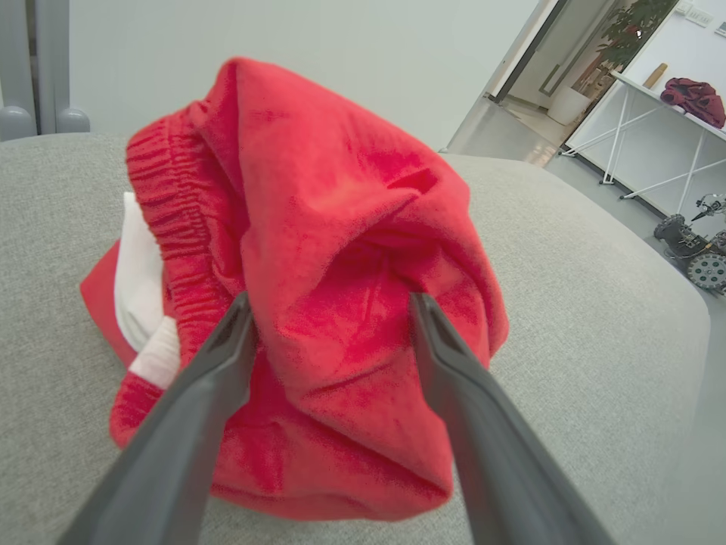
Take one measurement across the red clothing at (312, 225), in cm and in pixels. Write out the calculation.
Physical size ≈ 13.9 cm
Edges: (270, 64), (389, 519)
Apparent size = √((389 − 270)² + (519 − 64)²) = 470 px
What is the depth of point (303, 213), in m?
0.095
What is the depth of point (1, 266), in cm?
20.5
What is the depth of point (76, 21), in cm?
44.8
